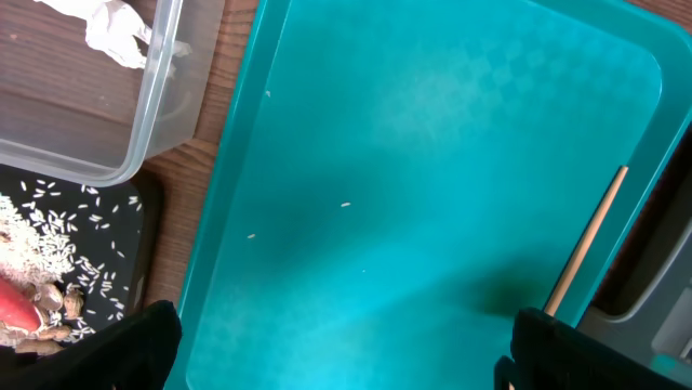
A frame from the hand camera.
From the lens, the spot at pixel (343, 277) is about 27.7 cm away.
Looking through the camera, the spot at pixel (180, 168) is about 25.6 cm away.
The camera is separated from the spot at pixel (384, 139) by 25.3 cm.
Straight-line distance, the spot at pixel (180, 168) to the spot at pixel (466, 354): 27.6 cm.
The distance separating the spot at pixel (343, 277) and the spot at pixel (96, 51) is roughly 23.6 cm.
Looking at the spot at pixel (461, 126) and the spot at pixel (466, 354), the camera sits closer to the spot at pixel (461, 126).
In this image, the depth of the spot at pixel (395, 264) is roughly 27.6 cm.
